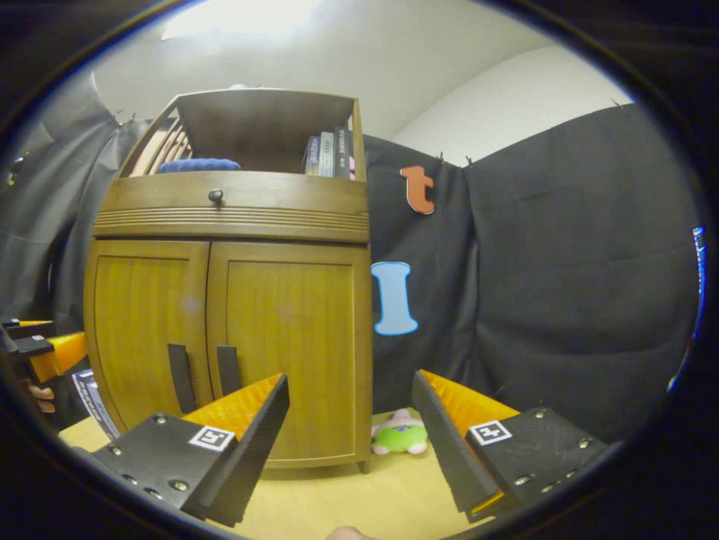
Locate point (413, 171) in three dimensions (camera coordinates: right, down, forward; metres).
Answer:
(0.276, -0.566, 1.100)

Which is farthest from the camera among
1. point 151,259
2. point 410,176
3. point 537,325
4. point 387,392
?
point 410,176

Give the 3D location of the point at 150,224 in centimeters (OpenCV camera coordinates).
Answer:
(-33.8, -8.8, 27.3)

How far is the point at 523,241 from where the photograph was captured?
2.770 feet

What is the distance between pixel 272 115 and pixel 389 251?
2.393ft

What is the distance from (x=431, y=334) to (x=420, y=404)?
91.2 cm

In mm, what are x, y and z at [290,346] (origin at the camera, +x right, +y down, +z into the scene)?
(-103, 131, 336)

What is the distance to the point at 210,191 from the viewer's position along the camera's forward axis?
316mm

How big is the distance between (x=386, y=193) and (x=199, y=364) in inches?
39.09

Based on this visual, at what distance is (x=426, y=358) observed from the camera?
0.955m

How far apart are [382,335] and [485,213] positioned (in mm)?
840

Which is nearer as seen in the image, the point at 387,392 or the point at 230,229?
the point at 230,229

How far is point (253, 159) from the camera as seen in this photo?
0.759 meters

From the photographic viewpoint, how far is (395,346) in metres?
0.904

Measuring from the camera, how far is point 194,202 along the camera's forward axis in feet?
1.011

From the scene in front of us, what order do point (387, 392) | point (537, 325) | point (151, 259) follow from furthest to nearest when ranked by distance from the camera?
point (387, 392) > point (537, 325) > point (151, 259)

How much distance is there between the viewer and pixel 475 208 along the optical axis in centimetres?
112.5

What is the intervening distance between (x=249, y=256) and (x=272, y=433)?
0.958ft

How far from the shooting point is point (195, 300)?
290 mm

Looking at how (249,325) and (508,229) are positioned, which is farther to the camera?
(508,229)

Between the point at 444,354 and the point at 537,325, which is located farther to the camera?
the point at 444,354

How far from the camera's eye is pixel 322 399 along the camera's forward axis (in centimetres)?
34.5

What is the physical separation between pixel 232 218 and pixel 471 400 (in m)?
0.384
